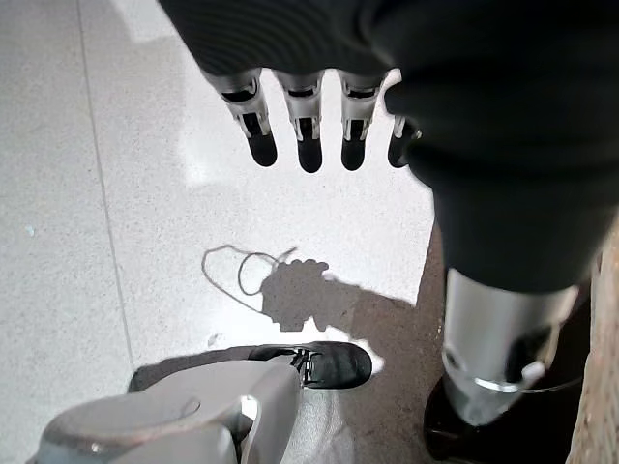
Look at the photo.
Which lies at a shorter distance from the camera: pixel <305, 147> or pixel <325, 241>?
=> pixel <305, 147>
Measured from the camera, is pixel <503, 373> farther than pixel <148, 33>?
=> no
In three-dimensional space, how far apart are pixel <325, 241> and pixel <404, 330>, in meters?
=> 0.200 meters
